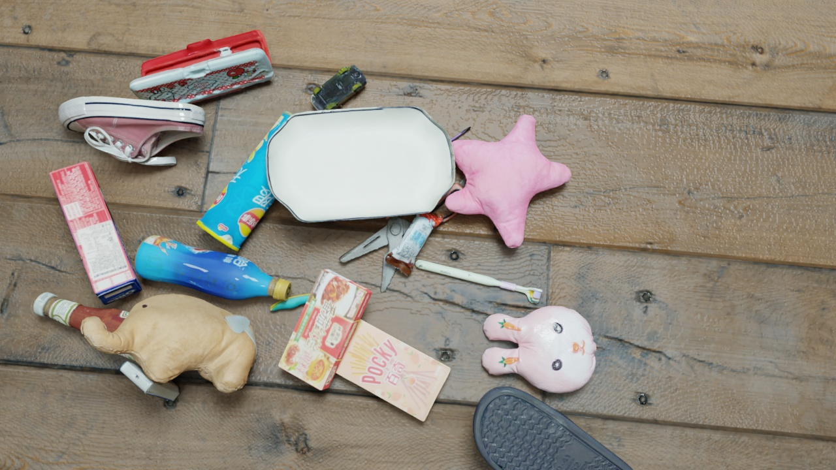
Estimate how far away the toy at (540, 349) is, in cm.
85.0
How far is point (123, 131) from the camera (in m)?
0.836
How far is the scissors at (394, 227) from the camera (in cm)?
89.6
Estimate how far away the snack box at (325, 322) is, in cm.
83.6
